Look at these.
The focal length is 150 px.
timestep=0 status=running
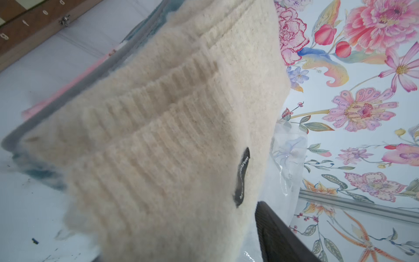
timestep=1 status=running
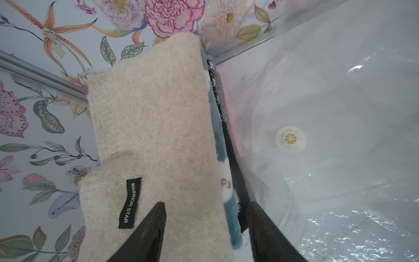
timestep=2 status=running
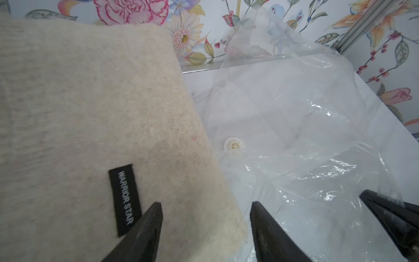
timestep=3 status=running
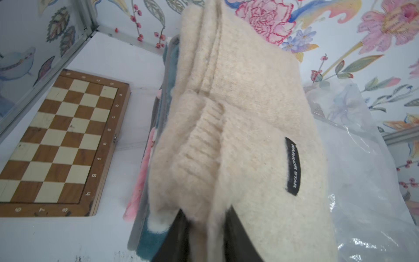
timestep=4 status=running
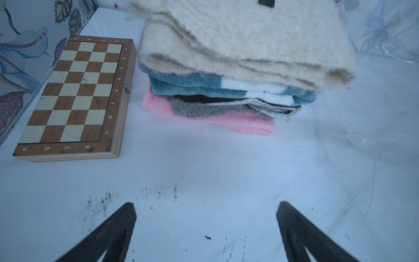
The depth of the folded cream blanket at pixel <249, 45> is 0.133 m.
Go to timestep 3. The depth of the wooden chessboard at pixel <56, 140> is 0.240 m.
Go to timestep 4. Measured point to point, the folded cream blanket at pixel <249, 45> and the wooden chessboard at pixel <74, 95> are 0.282 m apart.
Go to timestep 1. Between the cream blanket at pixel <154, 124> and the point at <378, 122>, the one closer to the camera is the cream blanket at pixel <154, 124>.
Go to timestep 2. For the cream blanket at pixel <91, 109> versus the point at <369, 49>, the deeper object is the point at <369, 49>.
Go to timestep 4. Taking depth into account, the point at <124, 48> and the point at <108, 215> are 0.290 m apart.
